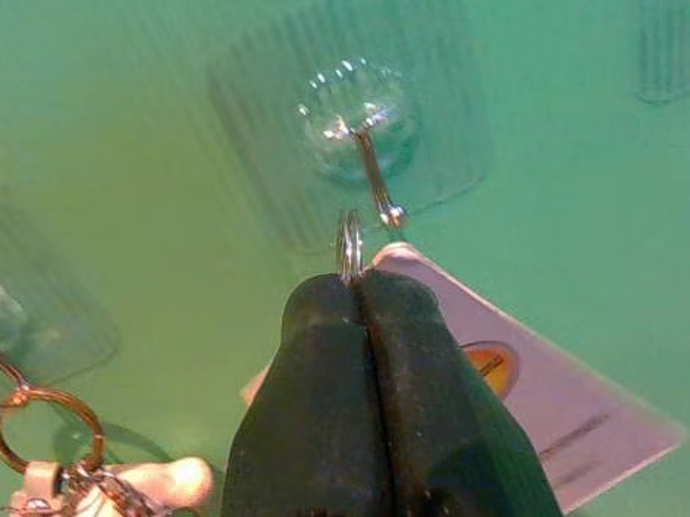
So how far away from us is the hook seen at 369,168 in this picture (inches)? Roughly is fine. Estimated at 5 in.
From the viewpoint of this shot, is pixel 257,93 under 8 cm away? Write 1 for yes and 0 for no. 0
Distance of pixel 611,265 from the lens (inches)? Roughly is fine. 7 in from the camera.
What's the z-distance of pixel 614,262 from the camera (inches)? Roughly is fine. I'd say 7 in.
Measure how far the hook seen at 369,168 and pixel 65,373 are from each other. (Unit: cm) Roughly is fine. Estimated: 9 cm.
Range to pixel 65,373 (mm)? That's 153 mm.
